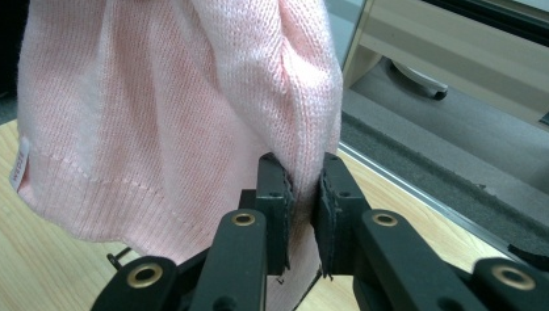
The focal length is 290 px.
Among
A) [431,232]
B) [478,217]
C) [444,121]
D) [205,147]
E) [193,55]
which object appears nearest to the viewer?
[193,55]

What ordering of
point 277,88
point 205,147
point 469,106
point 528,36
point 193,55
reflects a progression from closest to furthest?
point 277,88, point 193,55, point 205,147, point 528,36, point 469,106

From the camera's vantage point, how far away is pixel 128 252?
0.335 meters

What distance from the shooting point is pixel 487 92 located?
111.4 cm

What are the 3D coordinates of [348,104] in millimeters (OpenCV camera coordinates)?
(399, -276, 1537)

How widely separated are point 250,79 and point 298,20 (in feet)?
0.075

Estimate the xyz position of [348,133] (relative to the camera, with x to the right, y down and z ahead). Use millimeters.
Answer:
(361, -109, 1390)

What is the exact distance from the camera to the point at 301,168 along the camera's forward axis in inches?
3.61

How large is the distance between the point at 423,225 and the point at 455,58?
998 mm

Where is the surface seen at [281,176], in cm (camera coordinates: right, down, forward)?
(0.2, 0.6, 8.8)

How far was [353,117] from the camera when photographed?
1472mm

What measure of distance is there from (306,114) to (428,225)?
40.7 centimetres

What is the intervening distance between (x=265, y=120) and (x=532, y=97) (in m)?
1.354

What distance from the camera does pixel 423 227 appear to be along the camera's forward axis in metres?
0.409

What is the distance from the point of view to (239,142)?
0.411 feet

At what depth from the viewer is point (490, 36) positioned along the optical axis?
1.018 m

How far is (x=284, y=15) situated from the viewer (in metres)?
0.086

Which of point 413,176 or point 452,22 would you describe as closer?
point 452,22

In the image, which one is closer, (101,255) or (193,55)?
(193,55)

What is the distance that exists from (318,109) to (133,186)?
5.03 inches

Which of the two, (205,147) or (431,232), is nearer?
(205,147)

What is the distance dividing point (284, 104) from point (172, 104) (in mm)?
71

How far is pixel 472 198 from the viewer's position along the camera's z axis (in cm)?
121.2
